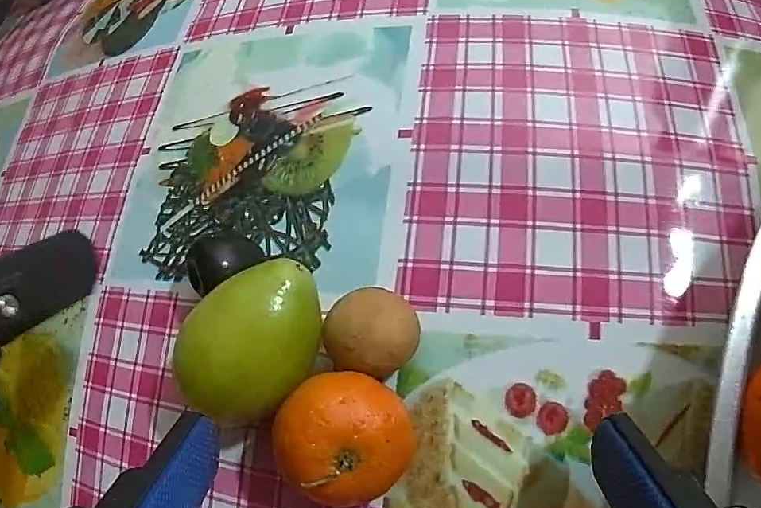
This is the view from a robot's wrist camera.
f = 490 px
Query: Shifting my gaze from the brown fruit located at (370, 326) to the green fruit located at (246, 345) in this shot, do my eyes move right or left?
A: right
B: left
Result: B
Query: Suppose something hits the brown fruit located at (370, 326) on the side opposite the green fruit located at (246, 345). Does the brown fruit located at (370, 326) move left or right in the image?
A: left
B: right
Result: A
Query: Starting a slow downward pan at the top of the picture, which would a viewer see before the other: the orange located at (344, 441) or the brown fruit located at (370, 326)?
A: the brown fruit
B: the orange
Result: A
